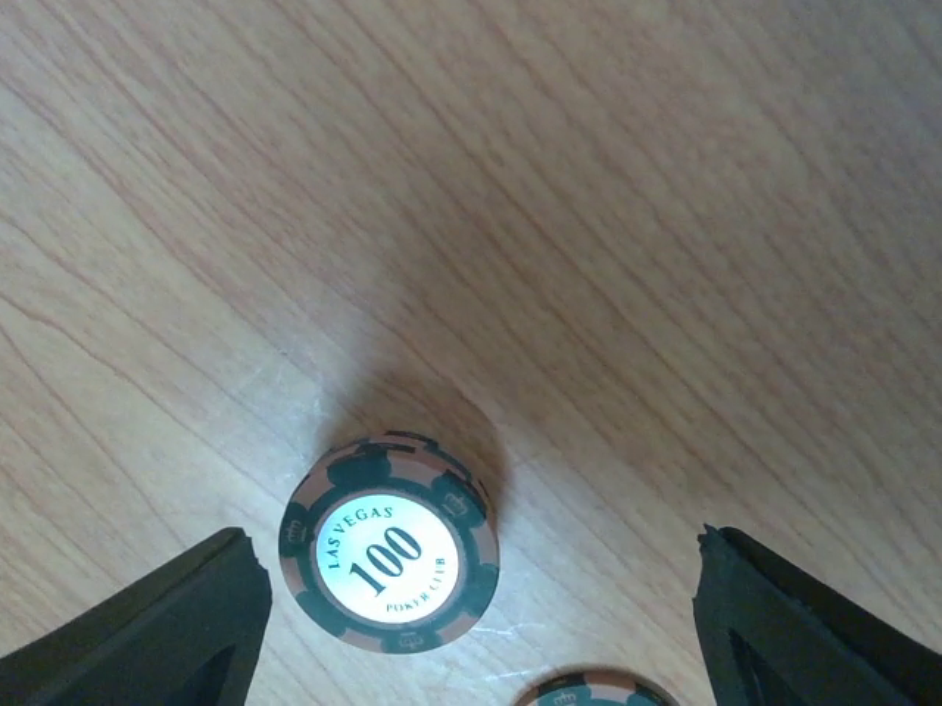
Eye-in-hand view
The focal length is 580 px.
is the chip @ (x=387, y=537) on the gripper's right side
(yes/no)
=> No.
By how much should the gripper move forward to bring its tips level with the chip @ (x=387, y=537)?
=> 5 millimeters.
